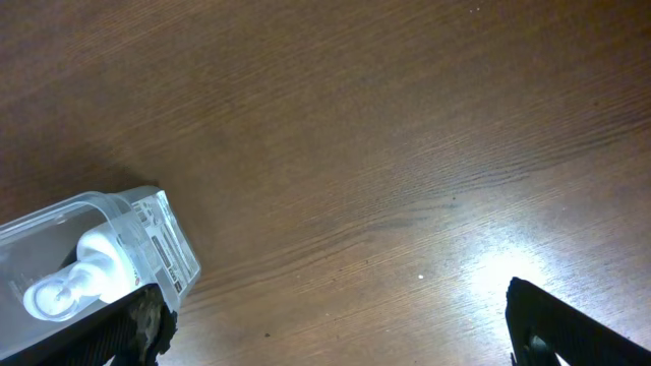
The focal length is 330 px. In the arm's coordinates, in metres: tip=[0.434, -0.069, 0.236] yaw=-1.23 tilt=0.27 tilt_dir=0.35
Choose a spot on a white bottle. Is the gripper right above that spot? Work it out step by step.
White bottle: at (100, 278)
Going straight down, the gripper lands at: (324, 177)
Error right in the picture ~ -0.166 m
Error up in the picture ~ -0.061 m
Picture right, in the arm's axes = (cos(yaw), sin(yaw)) = (cos(-1.23), sin(-1.23)) = (0.334, -0.942)
Picture up, in the arm's axes = (-sin(yaw), cos(yaw)) = (0.942, 0.334)
Move = error right * picture right + error up * picture up = -0.166 * (0.334, -0.942) + (-0.061) * (0.942, 0.334) = (-0.113, 0.136) m
New position = tip + move = (0.434, -0.069) + (-0.113, 0.136) = (0.321, 0.067) m
Length of the move = sqrt((-0.113)**2 + 0.136**2) = 0.177 m
Lined up (within 0.02 m)? 0.177 >= 0.02, so no
